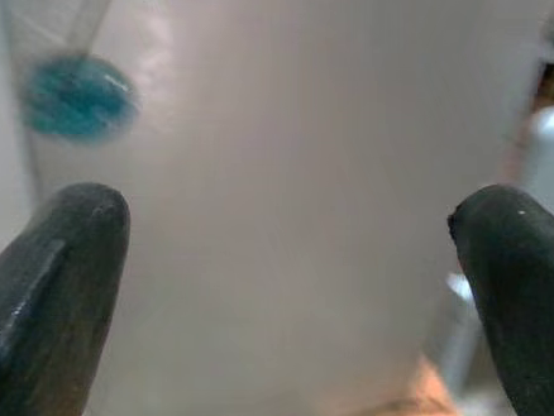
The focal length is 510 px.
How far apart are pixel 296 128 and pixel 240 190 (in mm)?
65

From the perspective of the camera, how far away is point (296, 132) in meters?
0.385

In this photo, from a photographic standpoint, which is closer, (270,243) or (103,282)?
(103,282)

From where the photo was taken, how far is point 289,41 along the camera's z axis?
13.42 inches

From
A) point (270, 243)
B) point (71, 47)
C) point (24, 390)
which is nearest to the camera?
point (24, 390)

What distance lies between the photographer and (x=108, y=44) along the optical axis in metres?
0.312

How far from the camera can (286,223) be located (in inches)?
17.11

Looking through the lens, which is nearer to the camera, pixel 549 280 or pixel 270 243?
pixel 549 280

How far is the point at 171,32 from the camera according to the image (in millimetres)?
317

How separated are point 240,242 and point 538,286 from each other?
0.363 m

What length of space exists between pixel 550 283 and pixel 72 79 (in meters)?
0.311

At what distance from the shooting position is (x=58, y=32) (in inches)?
11.88

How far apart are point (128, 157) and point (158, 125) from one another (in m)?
0.032

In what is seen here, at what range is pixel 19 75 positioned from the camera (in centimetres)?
31.0

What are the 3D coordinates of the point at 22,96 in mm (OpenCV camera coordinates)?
(-163, -71, 319)

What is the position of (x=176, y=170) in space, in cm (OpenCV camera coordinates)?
(-7.4, -2.8, 37.6)

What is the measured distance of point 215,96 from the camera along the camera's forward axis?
0.351m

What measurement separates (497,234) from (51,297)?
71 millimetres

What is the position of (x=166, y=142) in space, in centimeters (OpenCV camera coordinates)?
(-7.9, -4.7, 36.1)

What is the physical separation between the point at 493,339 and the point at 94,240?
0.069 meters

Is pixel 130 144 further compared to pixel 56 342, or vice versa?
pixel 130 144

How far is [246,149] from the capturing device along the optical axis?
0.382m

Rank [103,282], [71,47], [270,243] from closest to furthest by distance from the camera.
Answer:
[103,282]
[71,47]
[270,243]
